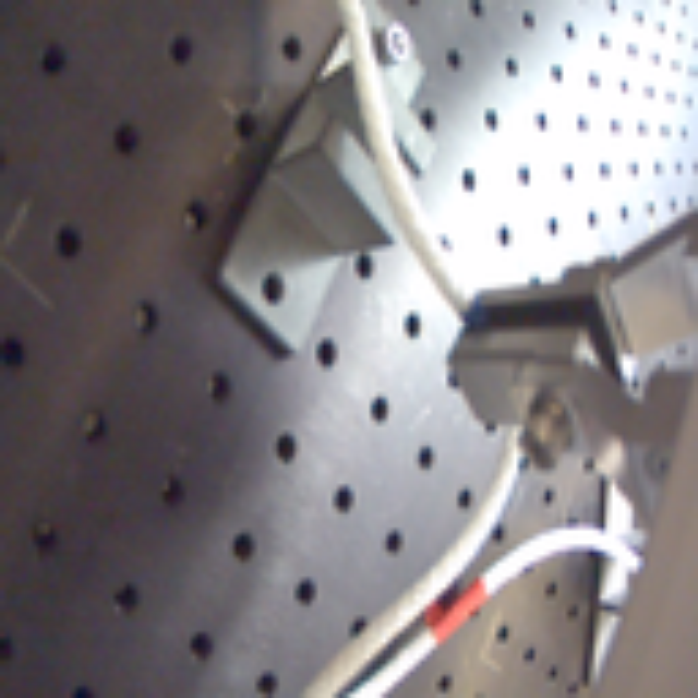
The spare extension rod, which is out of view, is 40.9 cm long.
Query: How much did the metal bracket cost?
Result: Can't tell from the photo.
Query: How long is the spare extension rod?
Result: The spare extension rod is 40.9 cm long.
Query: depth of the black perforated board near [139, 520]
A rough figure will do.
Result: Approx. 14 cm
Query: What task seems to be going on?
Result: It may be cable handling or routing, but the photo doesn't make the task certain.
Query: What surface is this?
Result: A dark metal board with rows of holes.
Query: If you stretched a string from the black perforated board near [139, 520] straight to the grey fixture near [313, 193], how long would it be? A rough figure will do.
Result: Approx. 8 cm
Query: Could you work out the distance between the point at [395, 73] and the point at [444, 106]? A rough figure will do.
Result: Approx. 3 cm
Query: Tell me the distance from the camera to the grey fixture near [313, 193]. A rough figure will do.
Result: Approx. 15 cm
